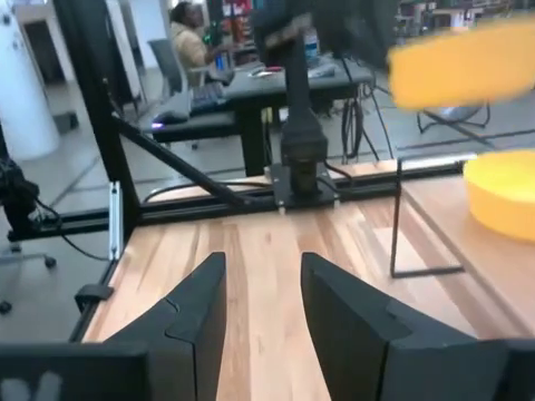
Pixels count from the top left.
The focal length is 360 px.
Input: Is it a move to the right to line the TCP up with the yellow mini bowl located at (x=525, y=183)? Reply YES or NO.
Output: YES
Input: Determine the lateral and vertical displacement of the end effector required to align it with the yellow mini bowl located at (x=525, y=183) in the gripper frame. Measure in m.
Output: 0.259 metres right / 0.042 metres down.
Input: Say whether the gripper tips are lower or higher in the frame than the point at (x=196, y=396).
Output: Higher.
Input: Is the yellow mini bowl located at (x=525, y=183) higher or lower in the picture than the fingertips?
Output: Higher.
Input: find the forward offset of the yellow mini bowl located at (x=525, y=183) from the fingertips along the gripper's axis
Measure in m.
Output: 0.216 metres forward.
